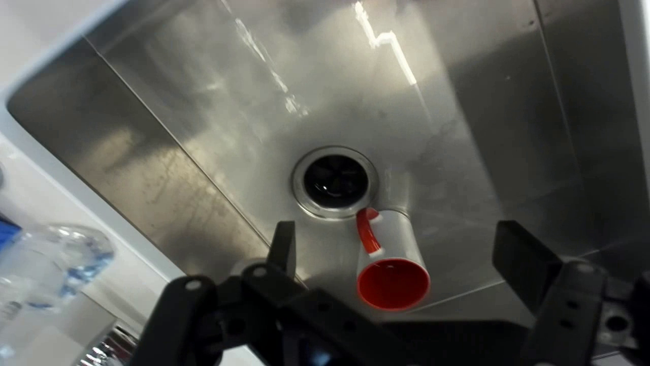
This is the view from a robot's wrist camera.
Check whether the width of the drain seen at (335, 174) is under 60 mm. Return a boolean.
False
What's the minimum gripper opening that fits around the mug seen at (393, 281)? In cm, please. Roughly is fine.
7
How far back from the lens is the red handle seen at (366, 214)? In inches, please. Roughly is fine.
19
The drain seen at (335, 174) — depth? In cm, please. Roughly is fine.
51
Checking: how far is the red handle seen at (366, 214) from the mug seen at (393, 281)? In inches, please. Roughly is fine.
4
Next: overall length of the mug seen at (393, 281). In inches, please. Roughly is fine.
5
